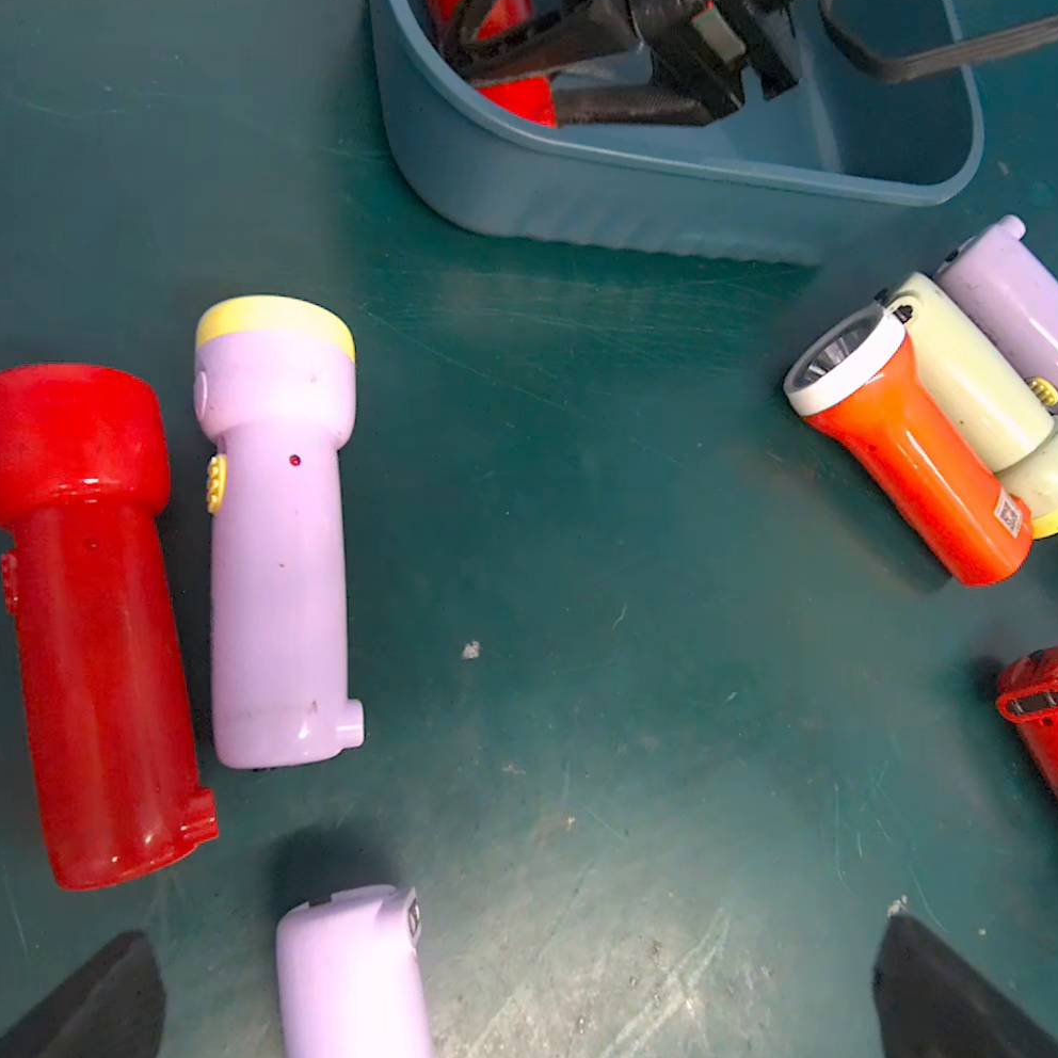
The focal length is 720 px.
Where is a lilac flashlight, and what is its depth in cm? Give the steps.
Pixel: (273, 396)
Opposite edges: (212, 533), (341, 530)
Size in the image = sqrt((341 - 212)^2 + (533 - 530)^2) = 129 px
Real size ≈ 3.3 cm
Depth = focal length * real size / size in the image = 720 * 3.3 / 129 = 18.4 cm
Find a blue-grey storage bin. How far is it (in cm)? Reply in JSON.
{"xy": [778, 182], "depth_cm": 23.9}
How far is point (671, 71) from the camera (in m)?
0.209
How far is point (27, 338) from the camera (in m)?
0.212
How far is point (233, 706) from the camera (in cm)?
18.0
